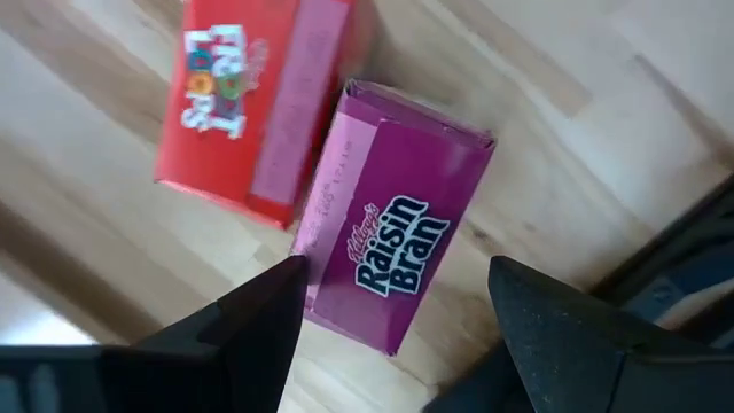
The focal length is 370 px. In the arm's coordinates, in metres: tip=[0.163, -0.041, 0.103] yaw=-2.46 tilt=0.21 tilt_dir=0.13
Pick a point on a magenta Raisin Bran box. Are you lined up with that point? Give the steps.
Magenta Raisin Bran box: at (390, 248)
Spot straight below the gripper: (403, 274)
Offset right in the image: about -0.002 m
Offset up in the image: about 0.012 m
Image right, in the arm's axes = (cos(yaw), sin(yaw)) = (cos(-2.46), sin(-2.46)) = (-0.777, -0.630)
Image up, in the arm's axes = (-sin(yaw), cos(yaw)) = (0.630, -0.777)
Move = offset right * image right + offset up * image up = -0.002 * (-0.777, -0.630) + 0.012 * (0.630, -0.777) = (0.009, -0.008) m
Target = tip + move = (0.163, -0.041) + (0.009, -0.008) = (0.172, -0.049) m
Distance to move = sqrt(0.009^2 + (-0.008)^2) = 0.012 m
Lined up (within 0.02 m)? 0.012 < 0.02, so yes
